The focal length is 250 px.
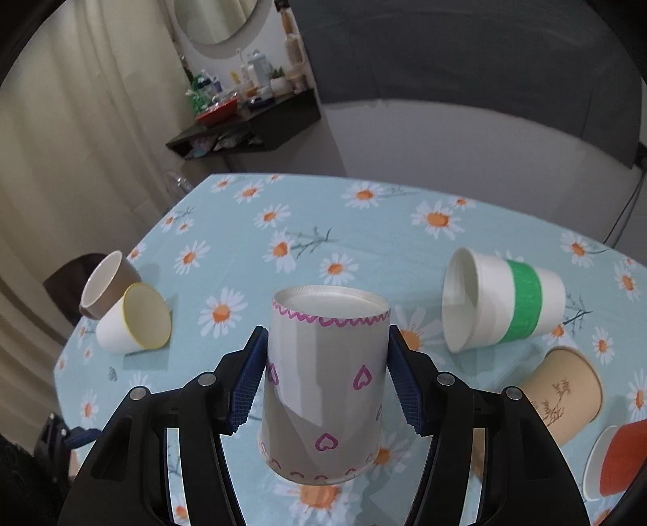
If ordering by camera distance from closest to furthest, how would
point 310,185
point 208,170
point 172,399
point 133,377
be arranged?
point 172,399
point 133,377
point 310,185
point 208,170

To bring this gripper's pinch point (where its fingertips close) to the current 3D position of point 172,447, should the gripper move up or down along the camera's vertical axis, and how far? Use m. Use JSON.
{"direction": "down", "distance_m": 0.128}

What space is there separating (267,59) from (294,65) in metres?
0.130

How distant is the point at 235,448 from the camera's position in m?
0.153

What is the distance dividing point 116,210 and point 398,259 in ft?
3.998

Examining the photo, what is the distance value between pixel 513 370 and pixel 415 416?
5.64 inches

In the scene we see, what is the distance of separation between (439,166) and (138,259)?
0.888m

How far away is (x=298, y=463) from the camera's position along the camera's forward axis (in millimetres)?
91

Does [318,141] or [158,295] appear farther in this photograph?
[318,141]

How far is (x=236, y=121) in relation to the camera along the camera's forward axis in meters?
0.656

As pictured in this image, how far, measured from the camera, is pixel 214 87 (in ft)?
2.696

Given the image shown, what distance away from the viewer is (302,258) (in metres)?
0.271

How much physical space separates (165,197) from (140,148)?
0.291 m

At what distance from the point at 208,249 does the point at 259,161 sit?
3.467ft

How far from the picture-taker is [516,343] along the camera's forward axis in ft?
0.501

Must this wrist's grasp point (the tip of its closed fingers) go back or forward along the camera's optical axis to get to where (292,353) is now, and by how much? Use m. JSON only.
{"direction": "back", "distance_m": 0.041}

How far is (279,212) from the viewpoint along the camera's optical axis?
1.116 feet

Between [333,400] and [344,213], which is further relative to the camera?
[344,213]

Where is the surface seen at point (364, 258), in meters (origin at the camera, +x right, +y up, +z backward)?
(0.043, 0.012, -0.250)

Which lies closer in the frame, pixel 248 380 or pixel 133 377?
pixel 248 380

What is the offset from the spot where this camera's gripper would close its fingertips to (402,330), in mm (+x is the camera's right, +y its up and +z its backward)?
(64, -13, -63)

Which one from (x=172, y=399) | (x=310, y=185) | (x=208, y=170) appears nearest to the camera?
(x=172, y=399)

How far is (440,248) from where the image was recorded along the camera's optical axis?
0.773 feet

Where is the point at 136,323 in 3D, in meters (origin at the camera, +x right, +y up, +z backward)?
(-0.190, -0.055, -0.196)

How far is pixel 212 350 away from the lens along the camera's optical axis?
21.8cm

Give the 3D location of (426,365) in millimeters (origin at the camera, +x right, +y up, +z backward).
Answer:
(39, -36, -84)

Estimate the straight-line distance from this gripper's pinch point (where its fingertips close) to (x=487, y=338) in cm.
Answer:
10.6
